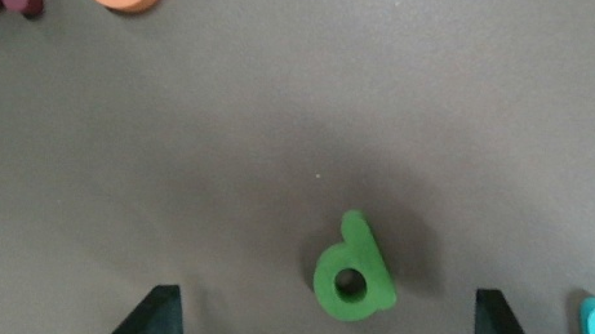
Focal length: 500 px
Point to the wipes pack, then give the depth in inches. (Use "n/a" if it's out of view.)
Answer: n/a
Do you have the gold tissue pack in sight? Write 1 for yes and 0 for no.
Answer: 0
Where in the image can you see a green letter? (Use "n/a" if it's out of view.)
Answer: <351, 272>
